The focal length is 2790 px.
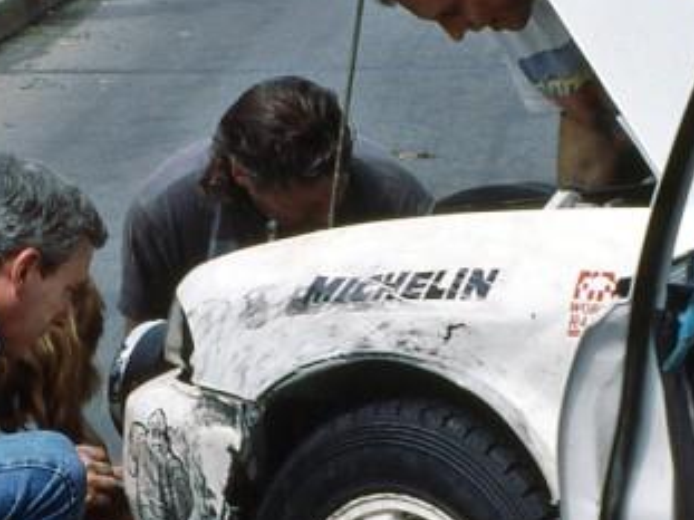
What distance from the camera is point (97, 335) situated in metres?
4.67

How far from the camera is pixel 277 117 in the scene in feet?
16.5

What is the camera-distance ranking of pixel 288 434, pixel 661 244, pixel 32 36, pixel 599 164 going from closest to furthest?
pixel 661 244 → pixel 288 434 → pixel 599 164 → pixel 32 36

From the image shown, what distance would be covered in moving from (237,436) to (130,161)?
4.77 m

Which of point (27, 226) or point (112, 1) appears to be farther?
point (112, 1)

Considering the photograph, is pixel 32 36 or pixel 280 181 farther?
pixel 32 36

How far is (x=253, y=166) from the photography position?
5055 mm

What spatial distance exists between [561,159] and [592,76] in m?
0.18

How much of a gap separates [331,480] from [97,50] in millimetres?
7194

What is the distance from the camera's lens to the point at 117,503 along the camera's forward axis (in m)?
4.54

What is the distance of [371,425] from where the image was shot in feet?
12.8

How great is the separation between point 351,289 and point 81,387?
782 millimetres

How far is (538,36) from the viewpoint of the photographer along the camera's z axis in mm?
4979

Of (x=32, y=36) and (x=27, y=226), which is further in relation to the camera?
(x=32, y=36)

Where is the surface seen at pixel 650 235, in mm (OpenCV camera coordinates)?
(357, -29, 3309)

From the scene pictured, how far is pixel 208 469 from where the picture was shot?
414 centimetres

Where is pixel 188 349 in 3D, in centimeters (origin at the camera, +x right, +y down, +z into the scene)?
(-24, 14, 428)

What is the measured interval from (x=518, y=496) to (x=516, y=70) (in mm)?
1552

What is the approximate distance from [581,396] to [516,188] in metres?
1.41

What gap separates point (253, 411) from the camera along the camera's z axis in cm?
409

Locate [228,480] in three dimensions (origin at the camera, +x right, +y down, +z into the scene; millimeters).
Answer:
(-175, 326, 4119)

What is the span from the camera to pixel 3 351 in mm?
4449

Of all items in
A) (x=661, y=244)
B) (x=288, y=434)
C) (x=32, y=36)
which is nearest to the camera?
(x=661, y=244)
